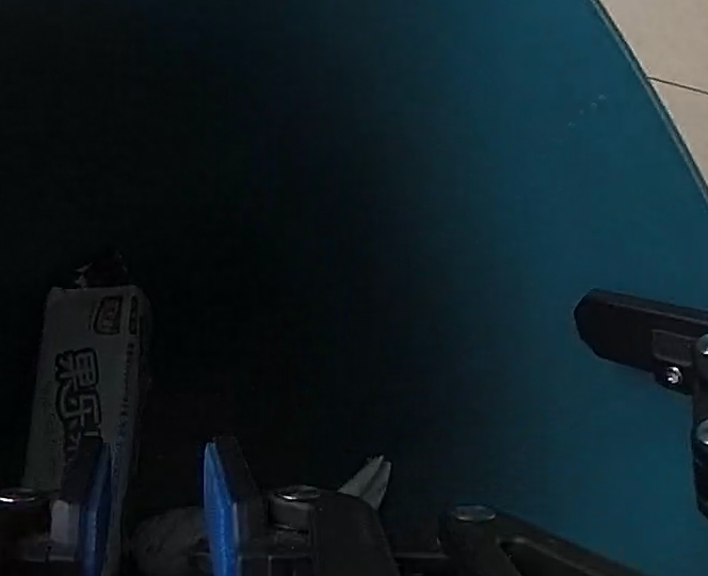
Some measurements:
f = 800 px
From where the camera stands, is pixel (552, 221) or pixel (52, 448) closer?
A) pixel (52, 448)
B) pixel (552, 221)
B)
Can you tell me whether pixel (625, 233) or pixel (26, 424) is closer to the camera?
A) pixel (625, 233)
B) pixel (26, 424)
A)
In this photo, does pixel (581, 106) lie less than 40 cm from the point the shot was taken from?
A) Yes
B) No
A)
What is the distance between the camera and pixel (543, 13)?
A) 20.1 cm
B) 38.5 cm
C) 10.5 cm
A)
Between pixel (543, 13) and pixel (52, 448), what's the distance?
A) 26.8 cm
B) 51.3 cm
A)
